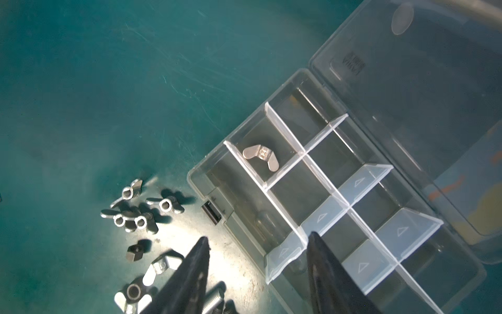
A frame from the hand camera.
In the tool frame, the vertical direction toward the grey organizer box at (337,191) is down.
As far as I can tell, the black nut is 260 mm from the camera.
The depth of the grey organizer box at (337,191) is 200 mm.
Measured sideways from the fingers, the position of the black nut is 172 mm to the left.
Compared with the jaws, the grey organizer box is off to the right.
